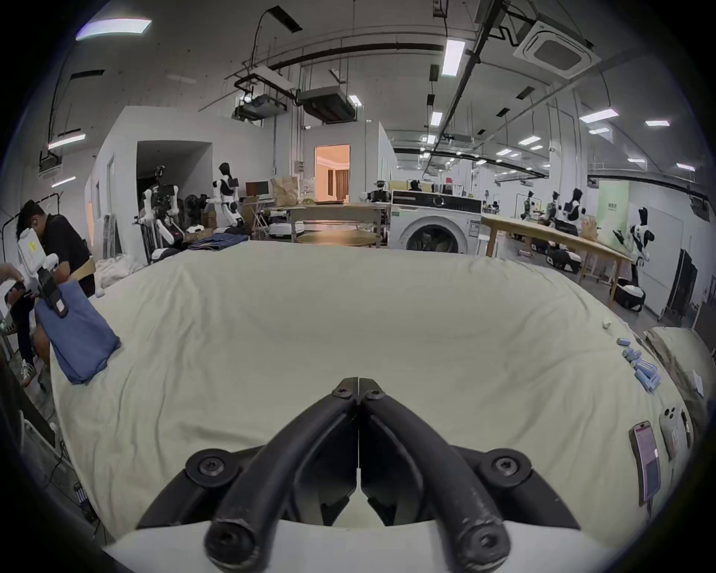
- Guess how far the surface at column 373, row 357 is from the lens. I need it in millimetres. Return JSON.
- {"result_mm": 306}
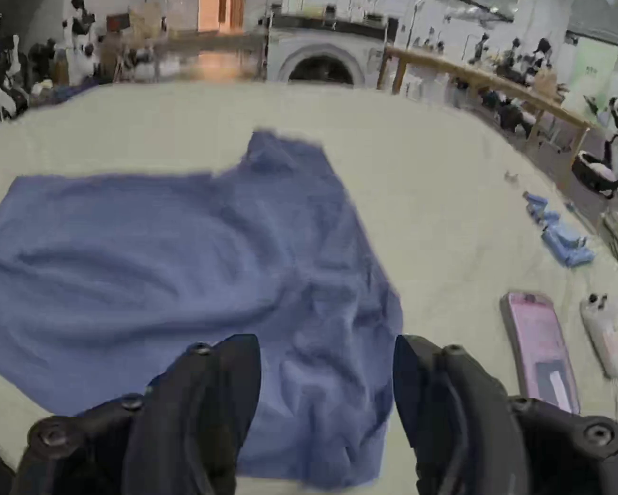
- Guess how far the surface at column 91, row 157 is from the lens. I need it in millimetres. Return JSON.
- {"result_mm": 391}
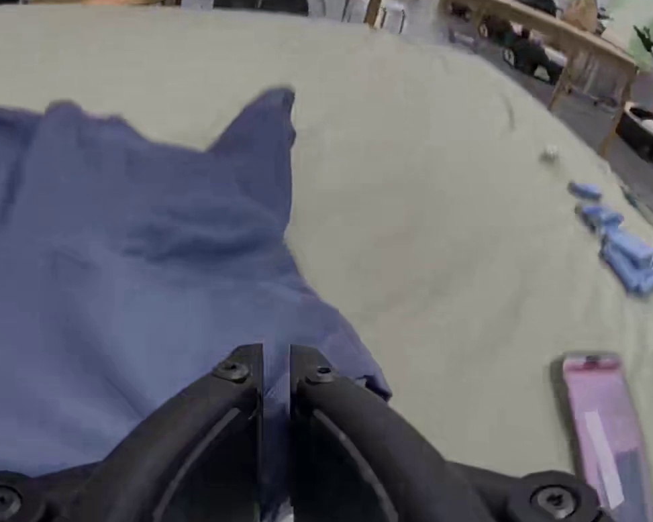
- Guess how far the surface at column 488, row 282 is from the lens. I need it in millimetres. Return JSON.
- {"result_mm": 309}
